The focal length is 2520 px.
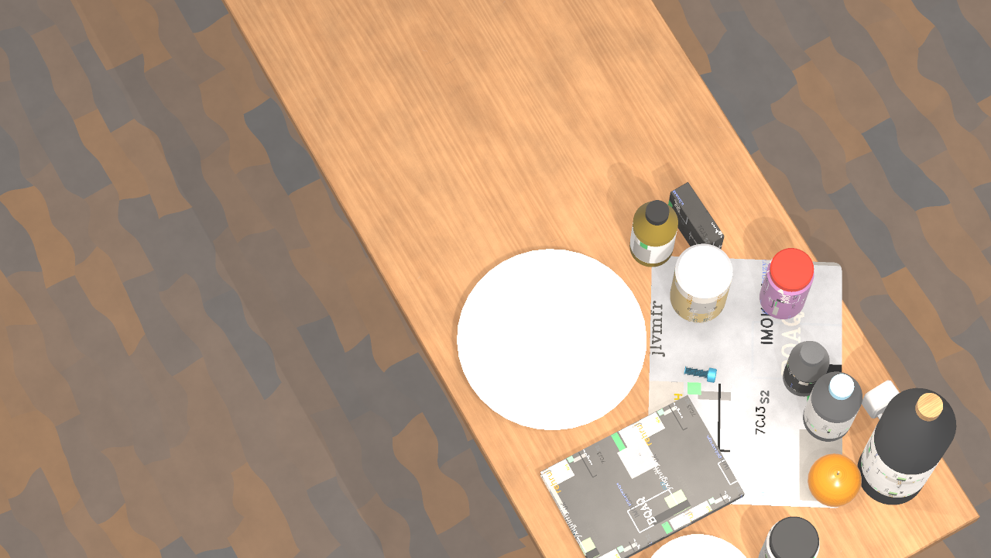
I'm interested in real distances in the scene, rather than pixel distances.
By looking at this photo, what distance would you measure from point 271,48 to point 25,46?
93.2 centimetres

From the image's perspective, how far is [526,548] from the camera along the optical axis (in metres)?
3.956

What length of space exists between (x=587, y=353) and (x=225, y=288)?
3.212 feet

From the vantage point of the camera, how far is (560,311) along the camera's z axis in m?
3.313

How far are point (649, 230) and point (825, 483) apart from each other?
392 mm

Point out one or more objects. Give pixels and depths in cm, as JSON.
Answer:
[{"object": "bottle", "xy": [906, 446], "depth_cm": 300.4}, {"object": "can", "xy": [701, 283], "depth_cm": 321.3}]

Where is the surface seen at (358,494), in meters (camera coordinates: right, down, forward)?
(-0.216, 0.339, 3.984)

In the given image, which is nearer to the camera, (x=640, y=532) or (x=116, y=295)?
(x=640, y=532)

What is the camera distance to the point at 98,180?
13.635ft

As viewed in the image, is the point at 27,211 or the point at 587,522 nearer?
the point at 587,522

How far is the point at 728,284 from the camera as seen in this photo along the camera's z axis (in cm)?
321.6

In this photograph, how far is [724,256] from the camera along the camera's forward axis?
3.225 metres

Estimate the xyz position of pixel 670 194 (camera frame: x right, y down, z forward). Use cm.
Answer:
(22.8, -11.1, 329.9)

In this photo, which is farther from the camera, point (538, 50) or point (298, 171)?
point (298, 171)

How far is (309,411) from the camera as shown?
4028 mm

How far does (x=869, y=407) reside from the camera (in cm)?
324.3

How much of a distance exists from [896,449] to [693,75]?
0.664 meters

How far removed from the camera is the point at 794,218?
4.133 metres
